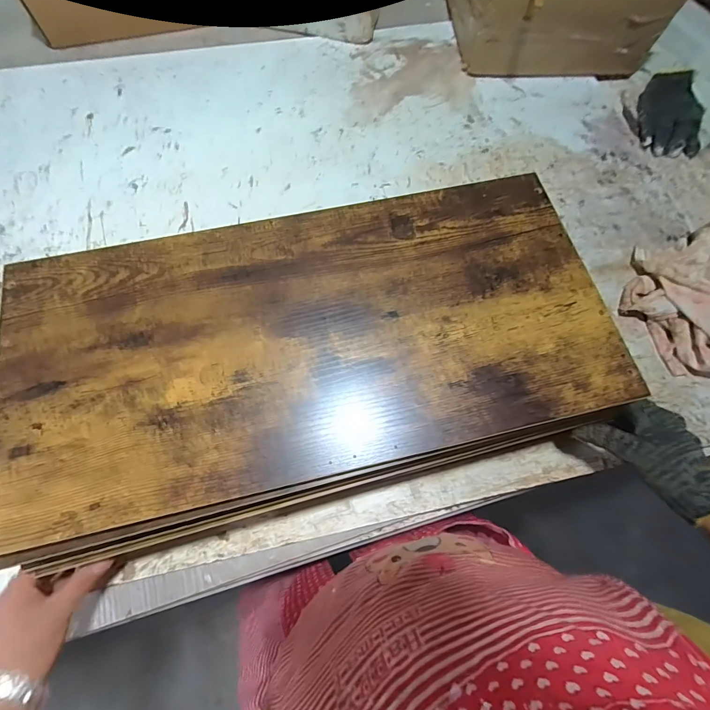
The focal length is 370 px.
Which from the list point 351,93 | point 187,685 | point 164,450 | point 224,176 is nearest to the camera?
point 164,450

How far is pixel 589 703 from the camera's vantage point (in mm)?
150

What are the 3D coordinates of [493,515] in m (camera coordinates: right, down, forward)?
(0.490, 0.574, 1.354)

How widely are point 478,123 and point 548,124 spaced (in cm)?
13.1

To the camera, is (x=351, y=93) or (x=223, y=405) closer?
(x=223, y=405)

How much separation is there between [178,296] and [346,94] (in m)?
0.509

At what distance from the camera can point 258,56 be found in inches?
26.58

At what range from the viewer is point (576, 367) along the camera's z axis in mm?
366

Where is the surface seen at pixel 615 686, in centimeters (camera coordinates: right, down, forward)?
(10.6, 13.6, 15.7)

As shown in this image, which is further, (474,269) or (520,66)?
(520,66)

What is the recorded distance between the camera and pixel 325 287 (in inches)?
15.05

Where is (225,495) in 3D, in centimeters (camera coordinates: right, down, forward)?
(-10.8, 11.8, 30.9)

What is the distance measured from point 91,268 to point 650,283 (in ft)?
2.256

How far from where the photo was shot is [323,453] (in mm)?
329

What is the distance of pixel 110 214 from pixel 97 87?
0.275 meters

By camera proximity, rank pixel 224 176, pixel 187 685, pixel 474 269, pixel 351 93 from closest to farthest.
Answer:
pixel 474 269 → pixel 224 176 → pixel 351 93 → pixel 187 685

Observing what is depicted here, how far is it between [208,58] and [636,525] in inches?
59.89

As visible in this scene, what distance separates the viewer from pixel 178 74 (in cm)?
65.1

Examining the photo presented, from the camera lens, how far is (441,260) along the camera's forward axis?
0.402 meters

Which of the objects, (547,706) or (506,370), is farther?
(506,370)

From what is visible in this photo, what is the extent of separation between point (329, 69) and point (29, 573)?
0.823m

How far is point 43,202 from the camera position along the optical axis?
54.6 centimetres

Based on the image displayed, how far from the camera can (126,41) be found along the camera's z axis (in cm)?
66.4
